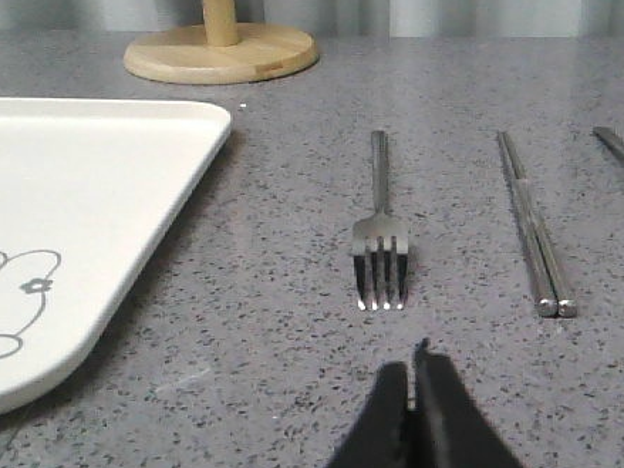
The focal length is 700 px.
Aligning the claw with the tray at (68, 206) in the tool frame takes 16.4 centimetres left and 4.2 centimetres down.
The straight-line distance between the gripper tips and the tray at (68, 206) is 27.7 centimetres.
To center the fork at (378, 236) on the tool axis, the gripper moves 1.4 centimetres left and 3.7 centimetres down.
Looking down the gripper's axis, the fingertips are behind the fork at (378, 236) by 17.0 centimetres.
